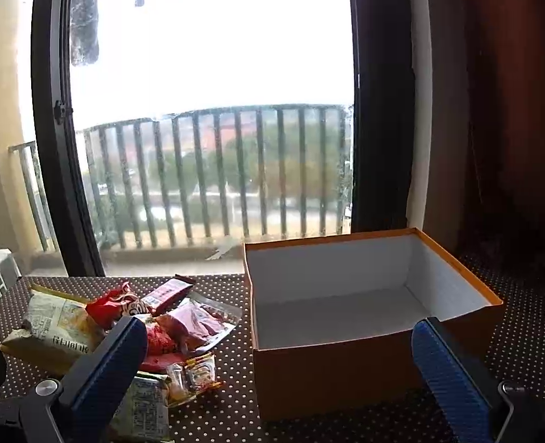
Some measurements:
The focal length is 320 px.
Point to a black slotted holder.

I can't tell, because I don't see any black slotted holder.

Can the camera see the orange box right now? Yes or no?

Yes.

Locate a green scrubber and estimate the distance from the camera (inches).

I don't see a green scrubber.

